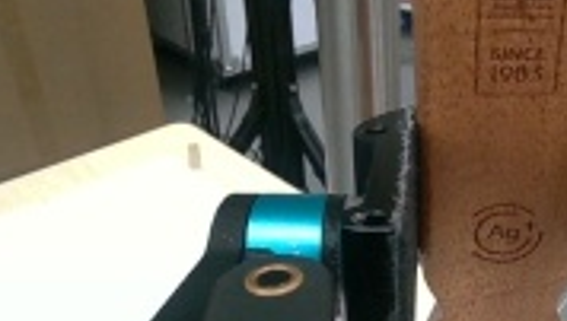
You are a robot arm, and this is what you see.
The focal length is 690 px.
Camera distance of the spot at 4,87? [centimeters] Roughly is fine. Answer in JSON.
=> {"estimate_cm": 208}
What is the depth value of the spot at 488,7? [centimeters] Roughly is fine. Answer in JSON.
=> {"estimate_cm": 8}
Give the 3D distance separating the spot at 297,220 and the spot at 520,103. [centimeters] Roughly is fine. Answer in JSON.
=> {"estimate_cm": 3}
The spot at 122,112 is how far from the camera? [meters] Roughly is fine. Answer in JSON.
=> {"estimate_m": 2.27}
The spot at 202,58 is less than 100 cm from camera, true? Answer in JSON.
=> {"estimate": false}
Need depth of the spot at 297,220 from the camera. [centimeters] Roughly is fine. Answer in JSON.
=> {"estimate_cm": 9}
